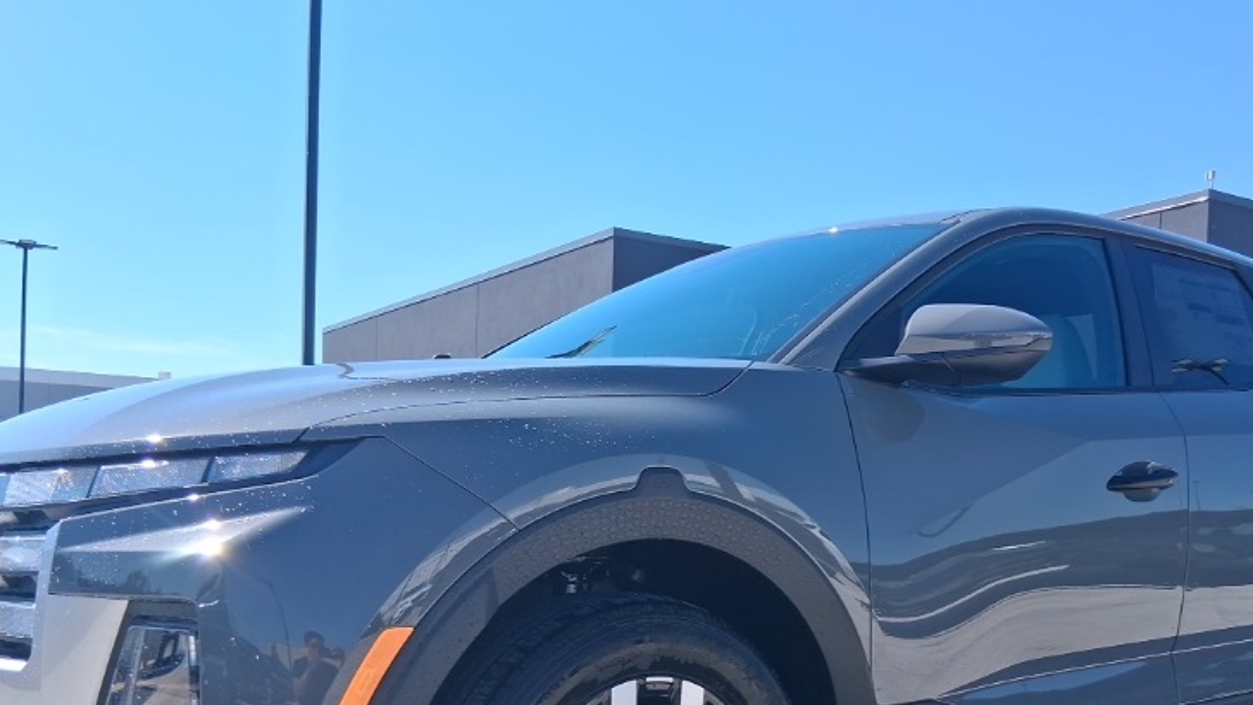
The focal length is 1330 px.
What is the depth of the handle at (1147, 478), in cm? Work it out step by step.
Edges: (1106, 482), (1177, 482)
True span ~ 15.6 cm
Span in pixels = 1177 - 1106 = 71 px
Distance = focal length * true span / span in pixels = 1330 * 15.6 / 71 = 292.2 cm
